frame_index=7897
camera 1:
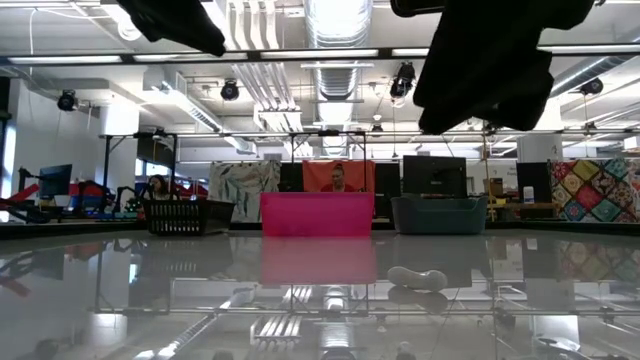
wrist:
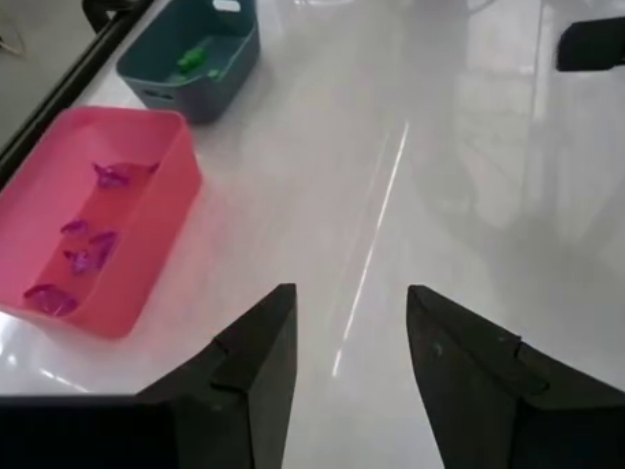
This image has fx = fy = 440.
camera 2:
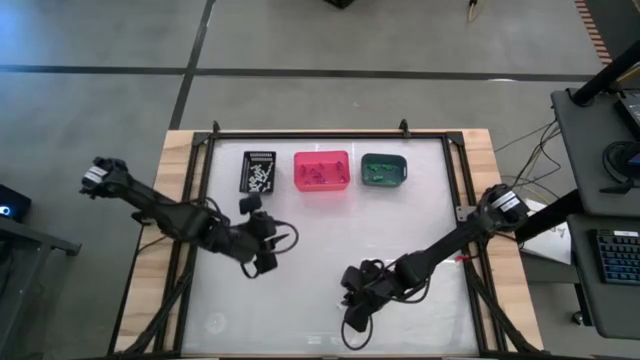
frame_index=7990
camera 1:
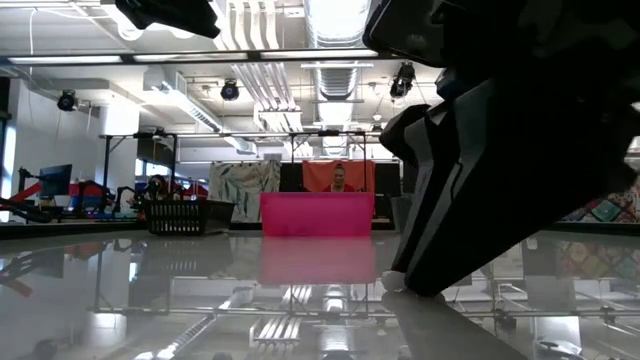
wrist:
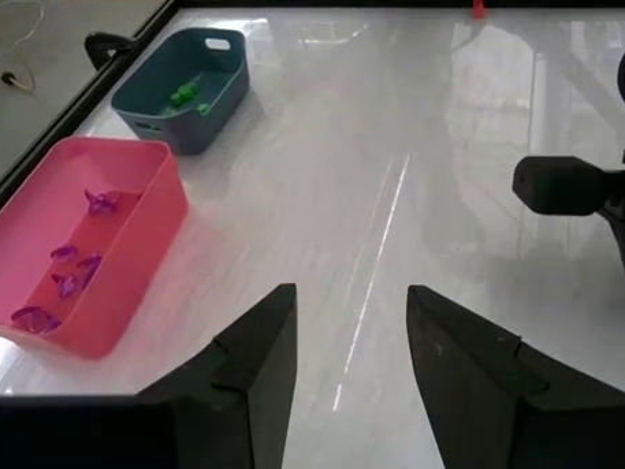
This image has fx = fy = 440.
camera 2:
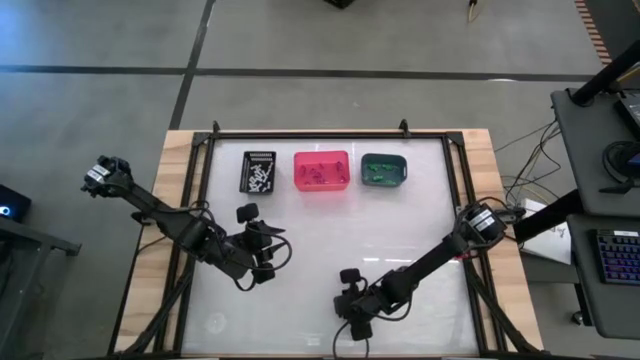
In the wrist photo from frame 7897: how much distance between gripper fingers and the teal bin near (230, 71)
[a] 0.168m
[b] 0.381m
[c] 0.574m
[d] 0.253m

b

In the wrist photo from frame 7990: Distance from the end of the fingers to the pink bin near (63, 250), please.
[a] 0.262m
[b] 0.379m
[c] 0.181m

b

